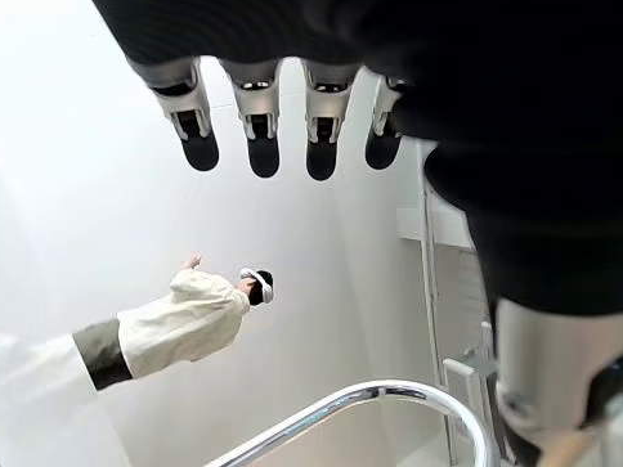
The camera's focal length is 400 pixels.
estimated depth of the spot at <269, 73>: 13.5 centimetres
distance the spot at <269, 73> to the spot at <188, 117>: 3.8 centimetres
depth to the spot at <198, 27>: 8.1 centimetres
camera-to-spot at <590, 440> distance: 6.7 centimetres
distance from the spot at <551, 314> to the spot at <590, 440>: 2.8 centimetres
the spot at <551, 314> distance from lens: 5.9 centimetres
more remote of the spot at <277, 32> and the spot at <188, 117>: the spot at <188, 117>
